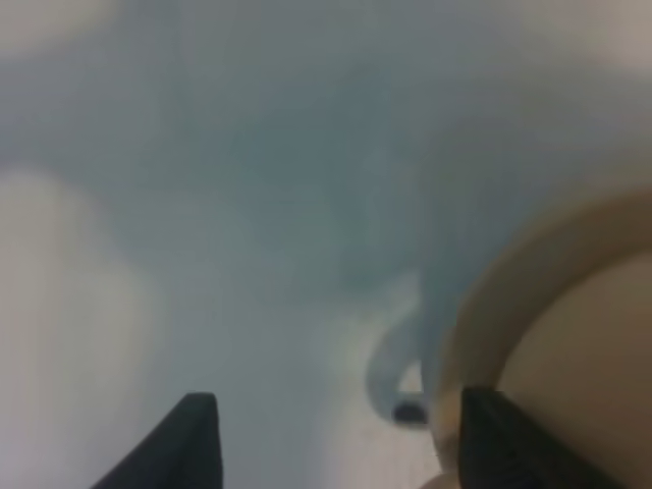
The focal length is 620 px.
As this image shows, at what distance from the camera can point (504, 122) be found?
0.501 ft

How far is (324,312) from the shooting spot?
0.551 ft

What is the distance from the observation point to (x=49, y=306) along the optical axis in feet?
0.574

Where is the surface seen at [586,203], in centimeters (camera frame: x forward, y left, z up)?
(15.3, -6.4, 0.9)

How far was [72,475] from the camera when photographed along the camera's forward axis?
18.6 cm

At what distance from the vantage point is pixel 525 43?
5.87 inches

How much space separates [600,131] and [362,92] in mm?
59

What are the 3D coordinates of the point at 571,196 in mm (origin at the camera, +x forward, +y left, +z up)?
(155, -61, 11)

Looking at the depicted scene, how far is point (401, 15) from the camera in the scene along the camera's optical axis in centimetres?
15.0

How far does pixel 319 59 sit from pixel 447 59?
31 millimetres

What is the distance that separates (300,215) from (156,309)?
4.9cm

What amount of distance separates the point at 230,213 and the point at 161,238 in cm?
2.1

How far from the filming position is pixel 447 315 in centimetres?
16.4

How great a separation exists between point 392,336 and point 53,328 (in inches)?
3.75

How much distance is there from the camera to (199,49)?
0.156m

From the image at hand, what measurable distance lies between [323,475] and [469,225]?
8.3cm

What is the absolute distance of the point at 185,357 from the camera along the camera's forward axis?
175 millimetres

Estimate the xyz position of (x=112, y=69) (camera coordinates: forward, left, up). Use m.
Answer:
(0.160, 0.054, 0.044)
